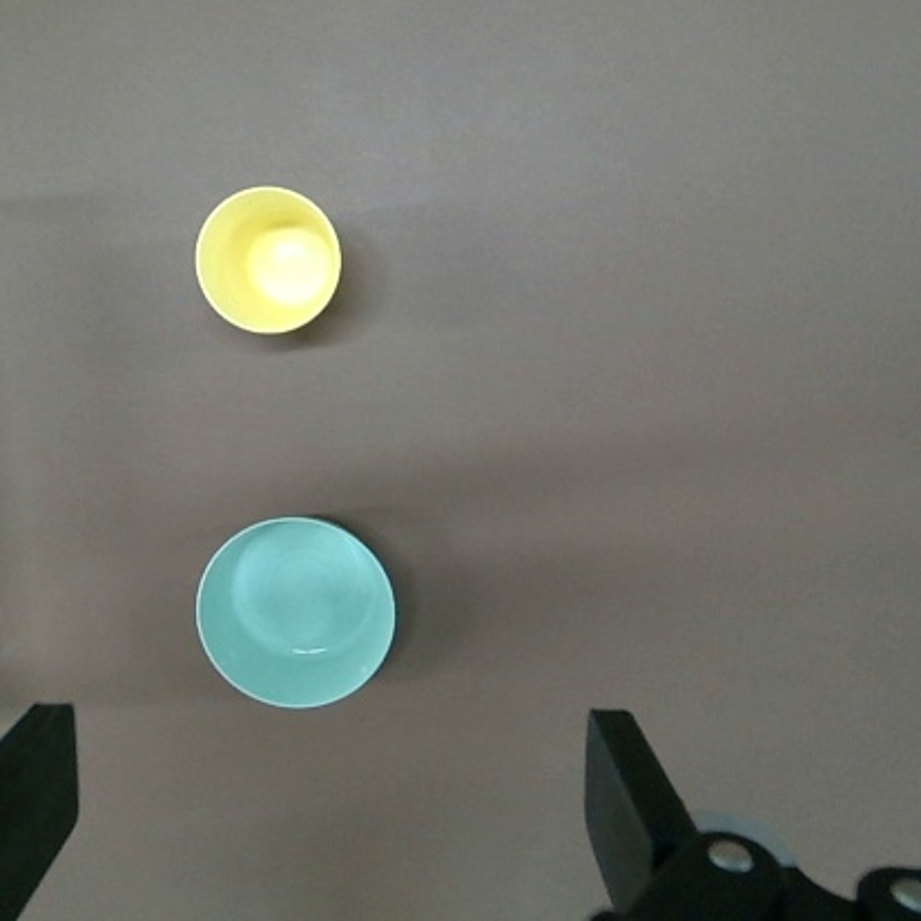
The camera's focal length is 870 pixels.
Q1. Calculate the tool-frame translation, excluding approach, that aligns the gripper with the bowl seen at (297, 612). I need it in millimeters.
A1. 51 millimetres to the left, 115 millimetres down.

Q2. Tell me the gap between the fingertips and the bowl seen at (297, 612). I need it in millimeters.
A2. Approximately 414 millimetres.

